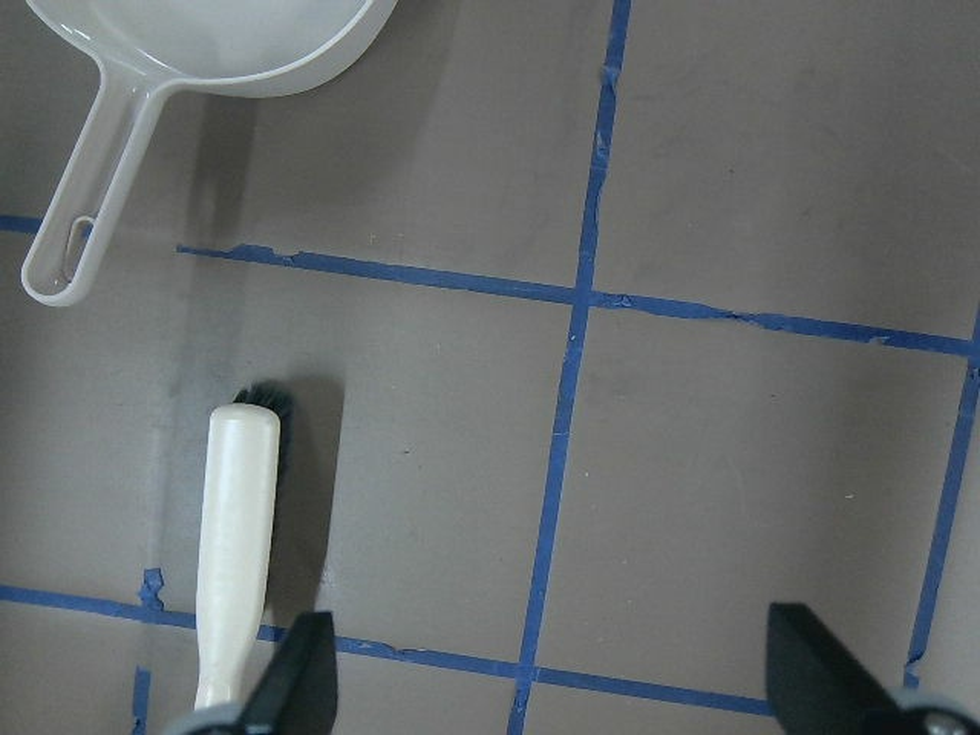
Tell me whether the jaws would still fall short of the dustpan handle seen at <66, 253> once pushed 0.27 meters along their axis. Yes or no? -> no
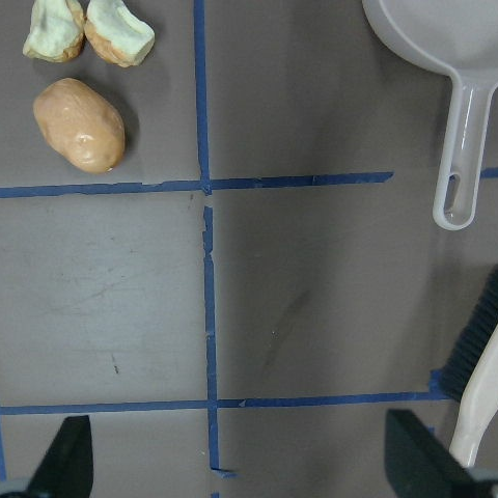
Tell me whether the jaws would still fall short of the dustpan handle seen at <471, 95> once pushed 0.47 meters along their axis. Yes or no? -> no
